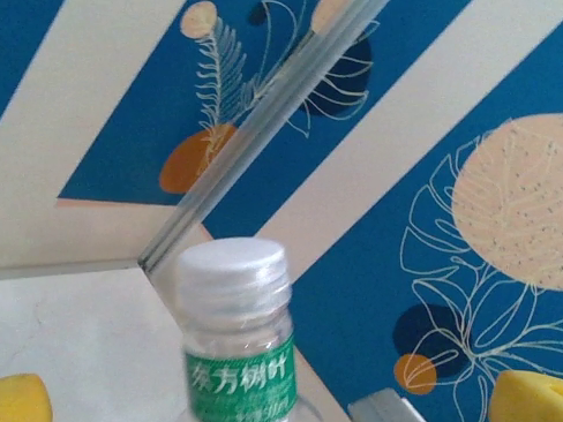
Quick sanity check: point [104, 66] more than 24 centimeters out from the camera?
yes
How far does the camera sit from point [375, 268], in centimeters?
Somewhere near 70.8 centimeters.
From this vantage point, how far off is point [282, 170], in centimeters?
It's about 78.7 centimeters away.
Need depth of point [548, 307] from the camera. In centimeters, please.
About 60.2 centimeters from the camera.
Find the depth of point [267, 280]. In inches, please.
The depth is 5.7 inches.
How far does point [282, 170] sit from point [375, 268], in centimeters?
About 22.9 centimeters.
